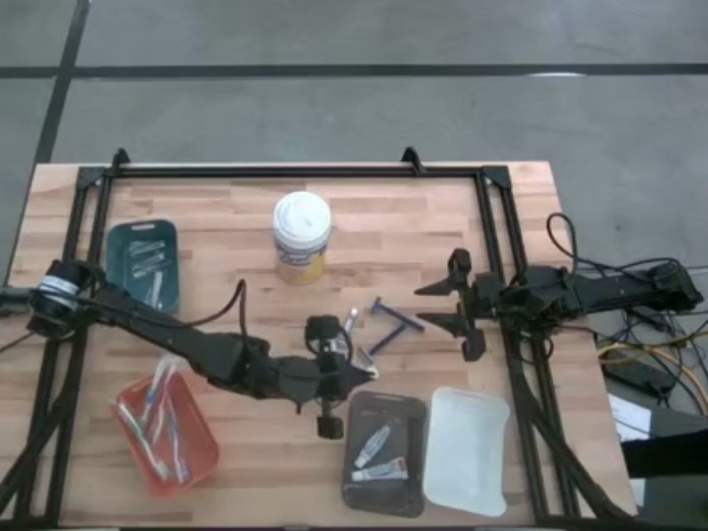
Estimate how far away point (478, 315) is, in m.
0.857
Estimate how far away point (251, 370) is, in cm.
70.2
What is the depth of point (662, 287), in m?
0.858
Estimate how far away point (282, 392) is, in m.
0.654
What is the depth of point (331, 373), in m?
0.708
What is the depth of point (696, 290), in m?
0.905
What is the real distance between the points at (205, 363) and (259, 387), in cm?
8.2
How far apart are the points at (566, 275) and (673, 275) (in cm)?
23.7
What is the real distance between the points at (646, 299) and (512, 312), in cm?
27.7
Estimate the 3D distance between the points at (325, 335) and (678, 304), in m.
0.643
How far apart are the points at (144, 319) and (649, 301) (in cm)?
88.1
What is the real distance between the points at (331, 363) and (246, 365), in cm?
11.8
